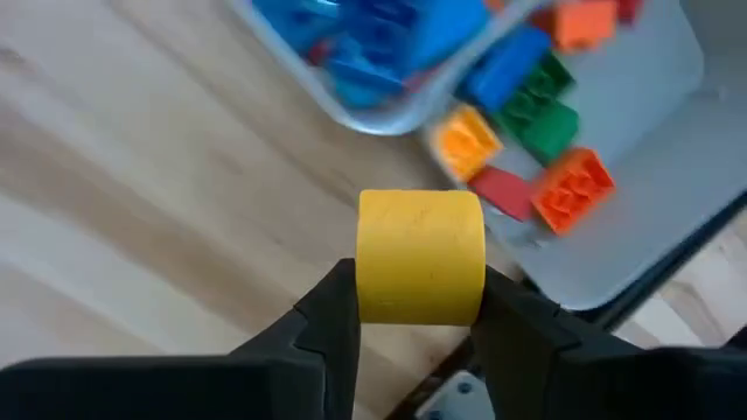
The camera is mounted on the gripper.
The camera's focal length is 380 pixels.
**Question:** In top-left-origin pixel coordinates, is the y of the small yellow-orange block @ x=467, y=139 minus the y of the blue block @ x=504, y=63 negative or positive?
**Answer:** Positive.

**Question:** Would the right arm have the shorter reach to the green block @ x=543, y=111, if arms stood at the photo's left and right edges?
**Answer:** Yes.

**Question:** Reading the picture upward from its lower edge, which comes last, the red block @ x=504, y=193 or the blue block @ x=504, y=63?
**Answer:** The blue block.

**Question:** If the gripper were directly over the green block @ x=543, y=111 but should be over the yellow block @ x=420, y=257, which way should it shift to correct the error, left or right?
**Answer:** Left.

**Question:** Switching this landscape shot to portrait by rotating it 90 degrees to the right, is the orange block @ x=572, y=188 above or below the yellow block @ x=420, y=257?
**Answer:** Below.

